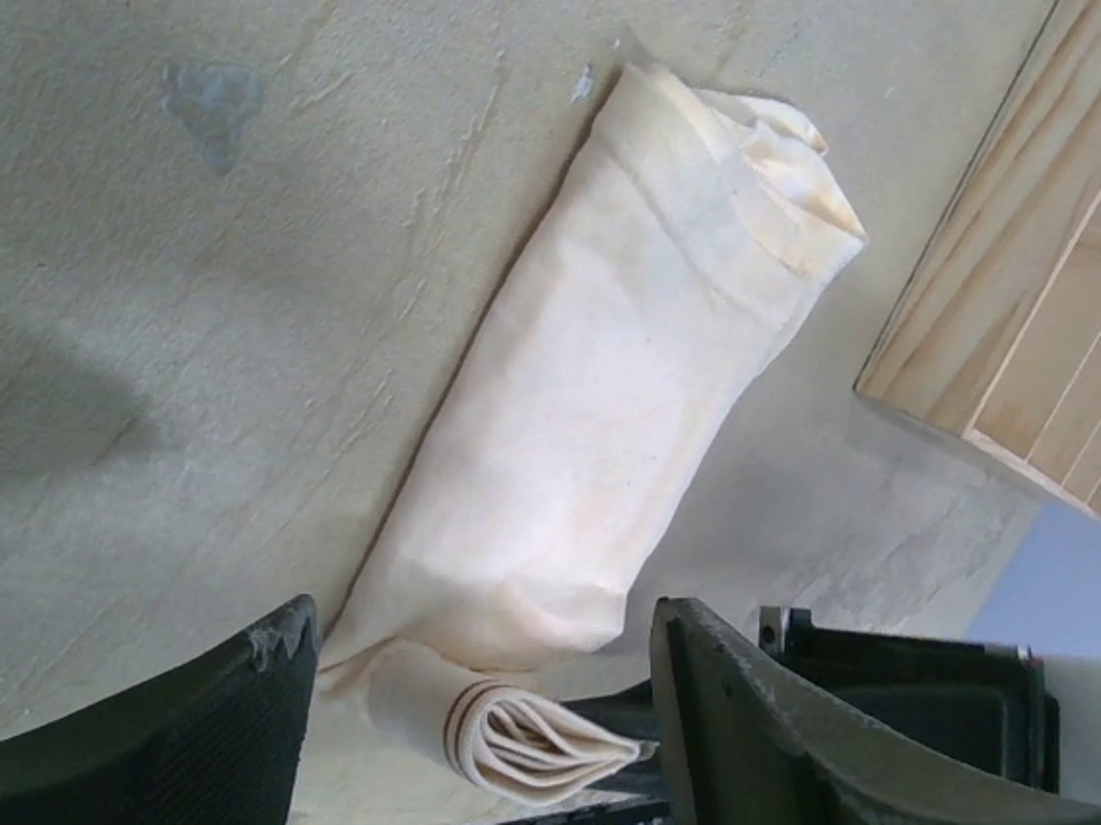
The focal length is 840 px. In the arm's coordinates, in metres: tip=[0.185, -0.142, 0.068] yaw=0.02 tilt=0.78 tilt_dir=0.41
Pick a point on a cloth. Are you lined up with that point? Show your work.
Cloth: at (696, 237)
Going straight down, the gripper lands at: (321, 472)
Offset right in the picture ≈ 0.103 m
Offset up in the picture ≈ 0.037 m
Picture right, in the arm's axes = (cos(yaw), sin(yaw)) = (cos(0.02), sin(0.02)) = (1.000, 0.020)
Picture up, in the arm's axes = (-sin(yaw), cos(yaw)) = (-0.020, 1.000)
Move = offset right × picture right + offset up × picture up = 0.103 × (1.000, 0.020) + 0.037 × (-0.020, 1.000) = (0.102, 0.039) m
Target = tip + move = (0.185, -0.142) + (0.102, 0.039) = (0.287, -0.103) m
Distance to move = √(0.102² + 0.039²) = 0.109 m
Lined up (within 0.02 m)? 0.109 ≥ 0.02, so no
